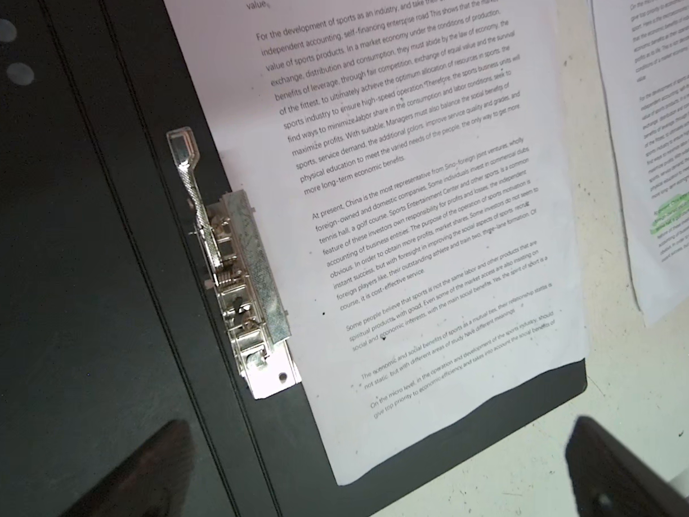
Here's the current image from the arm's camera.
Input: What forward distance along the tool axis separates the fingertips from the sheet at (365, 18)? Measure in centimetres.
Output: 15.8
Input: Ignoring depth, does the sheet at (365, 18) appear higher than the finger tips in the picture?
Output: yes
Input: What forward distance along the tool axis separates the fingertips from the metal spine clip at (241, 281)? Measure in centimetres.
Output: 9.5
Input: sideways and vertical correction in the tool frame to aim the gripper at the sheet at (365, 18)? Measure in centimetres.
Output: left 0.1 / up 9.2
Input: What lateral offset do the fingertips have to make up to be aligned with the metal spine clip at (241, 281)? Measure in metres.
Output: left 0.063
